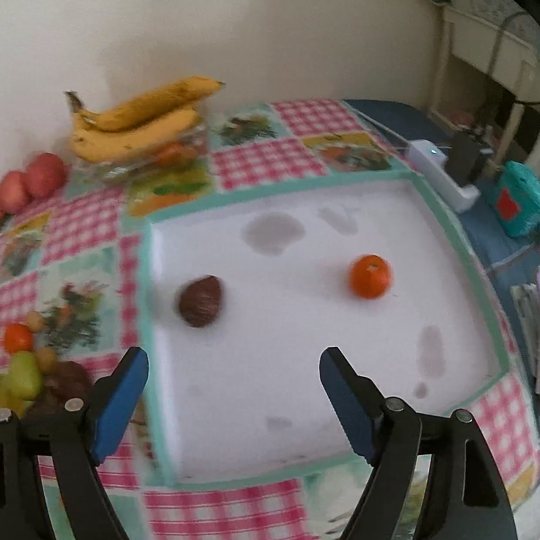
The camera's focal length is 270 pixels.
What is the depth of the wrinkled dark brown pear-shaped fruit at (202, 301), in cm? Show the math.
Physical size ≈ 3.6 cm
Edges: (179, 313), (222, 292)
Apparent size = √((222 − 179)² + (313 − 292)²) = 48 px
Distance from the camera = focal length × physical size / apparent size = 270 × 3.6 / 48 = 20.2 cm
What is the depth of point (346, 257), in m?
0.22
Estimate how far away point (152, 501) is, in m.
0.15
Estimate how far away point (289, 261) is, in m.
0.23
